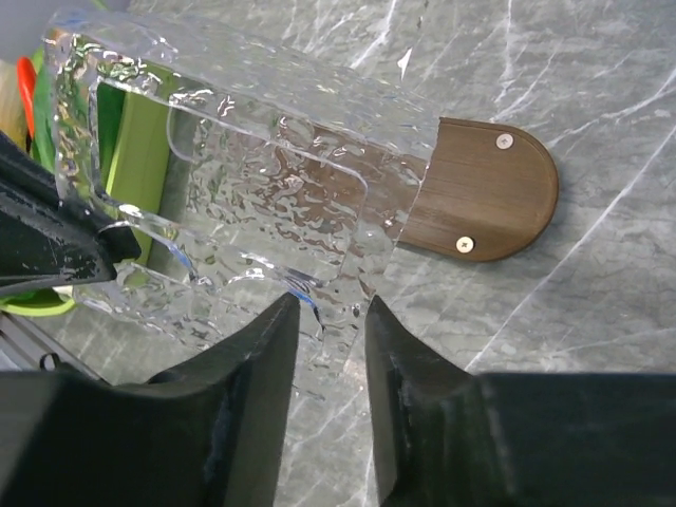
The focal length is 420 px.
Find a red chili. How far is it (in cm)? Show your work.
Position in the image: (26, 76)
Edges: (26, 57), (26, 121)
Size in the image = 121 − 57 = 64 px
Physical size ≈ 7.4 cm
Depth = focal length × physical size ÷ size in the image = 420 × 7.4 ÷ 64 = 48.6 cm
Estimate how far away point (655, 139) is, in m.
0.271
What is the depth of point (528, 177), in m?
0.280
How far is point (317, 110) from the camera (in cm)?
10.3
